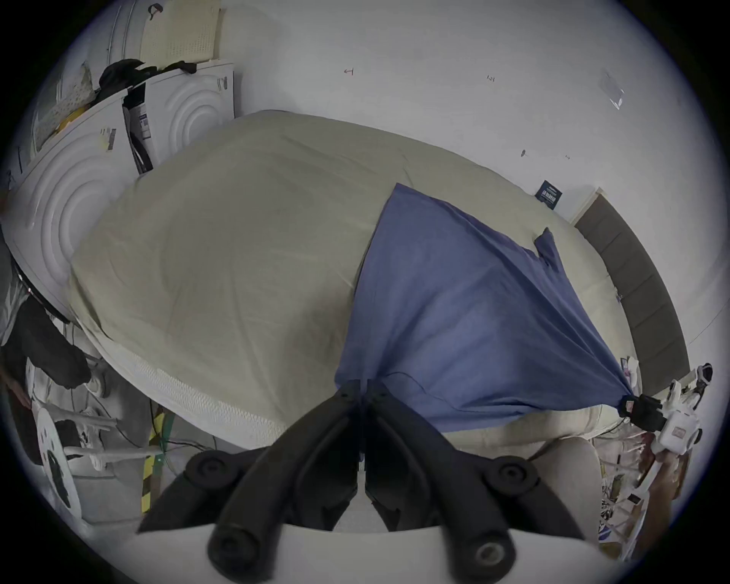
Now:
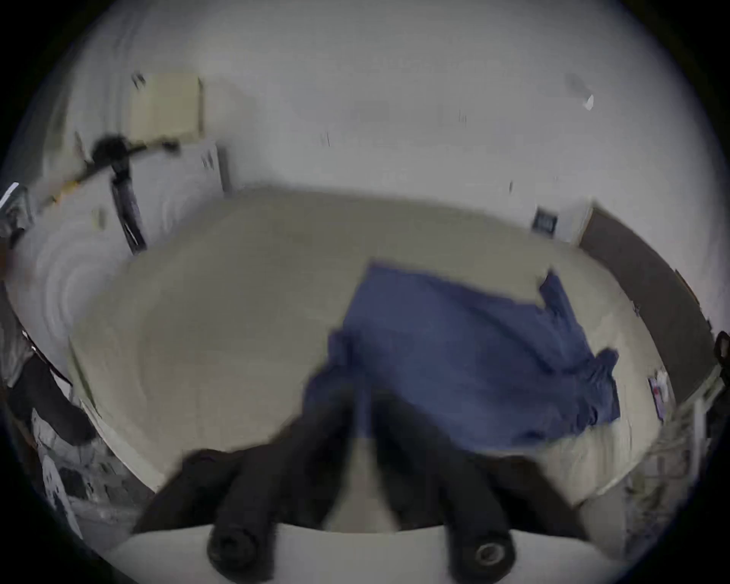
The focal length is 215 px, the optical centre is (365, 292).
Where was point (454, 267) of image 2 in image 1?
[465, 205]
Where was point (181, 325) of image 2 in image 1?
[210, 222]
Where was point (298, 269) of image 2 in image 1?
[328, 181]
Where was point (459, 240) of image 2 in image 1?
[470, 186]
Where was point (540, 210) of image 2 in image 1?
[546, 184]
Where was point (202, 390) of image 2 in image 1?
[237, 277]
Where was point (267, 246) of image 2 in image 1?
[294, 160]
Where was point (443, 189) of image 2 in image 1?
[458, 141]
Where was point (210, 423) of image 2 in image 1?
[247, 306]
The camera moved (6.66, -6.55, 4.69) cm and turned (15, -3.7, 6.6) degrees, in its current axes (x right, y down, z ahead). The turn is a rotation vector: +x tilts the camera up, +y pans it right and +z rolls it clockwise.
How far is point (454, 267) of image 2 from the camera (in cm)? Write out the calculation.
Same point in image 1: (465, 205)
Lens distortion: too large to triangulate
Depth ≈ 49.4 cm
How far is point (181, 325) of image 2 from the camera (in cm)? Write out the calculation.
Same point in image 1: (210, 222)
Lens distortion: too large to triangulate
Depth ≈ 28.3 cm
